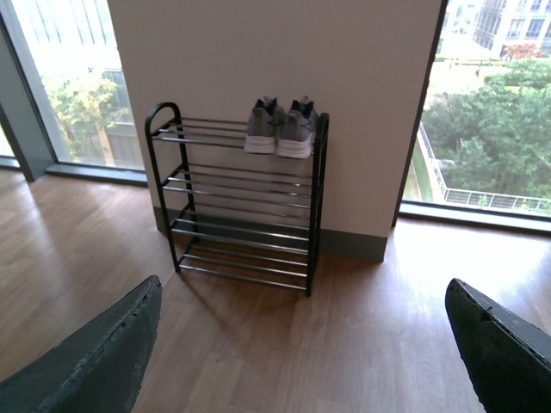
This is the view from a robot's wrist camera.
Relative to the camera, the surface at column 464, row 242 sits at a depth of one hundred thirty-two centimetres.
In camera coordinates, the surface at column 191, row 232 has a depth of one hundred thirty-two centimetres.
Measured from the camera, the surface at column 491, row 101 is one hundred twenty-one centimetres away.
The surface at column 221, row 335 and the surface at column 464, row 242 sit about ninety-seven centimetres from each other.
